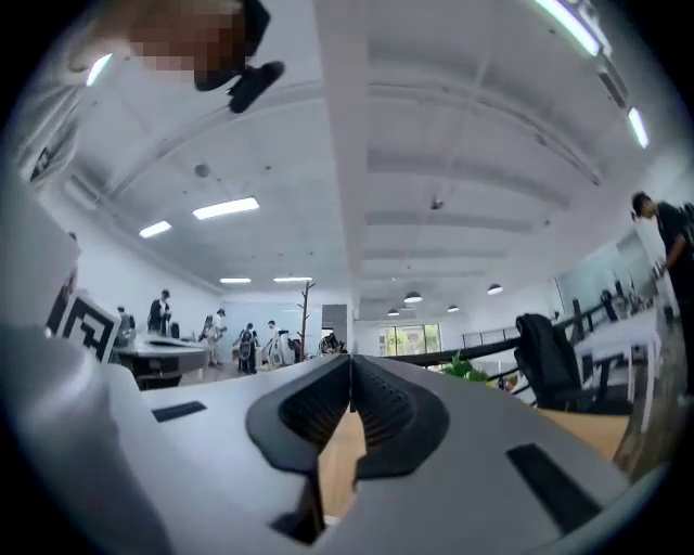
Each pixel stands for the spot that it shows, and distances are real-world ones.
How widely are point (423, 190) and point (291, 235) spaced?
309.1cm

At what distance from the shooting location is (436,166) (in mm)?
2142

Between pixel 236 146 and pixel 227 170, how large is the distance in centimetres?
52.1

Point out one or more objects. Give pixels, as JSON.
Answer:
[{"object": "coat stand", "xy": [305, 314]}]

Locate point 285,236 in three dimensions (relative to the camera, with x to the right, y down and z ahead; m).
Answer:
(-1.611, -0.999, 3.914)

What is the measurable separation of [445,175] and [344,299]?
4.593 metres

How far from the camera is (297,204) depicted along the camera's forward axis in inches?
116.72

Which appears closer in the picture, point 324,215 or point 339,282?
point 324,215

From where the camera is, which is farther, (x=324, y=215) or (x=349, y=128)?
(x=324, y=215)

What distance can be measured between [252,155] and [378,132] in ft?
6.138

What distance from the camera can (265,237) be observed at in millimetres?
3908

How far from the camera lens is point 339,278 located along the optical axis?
5.598 meters

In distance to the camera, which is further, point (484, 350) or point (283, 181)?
point (283, 181)

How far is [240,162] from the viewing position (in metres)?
1.981

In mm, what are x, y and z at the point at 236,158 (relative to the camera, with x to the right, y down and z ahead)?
(-1749, -1829, 1919)

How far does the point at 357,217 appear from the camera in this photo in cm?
139.2

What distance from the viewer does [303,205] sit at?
2.993 meters

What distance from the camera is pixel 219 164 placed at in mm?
1921
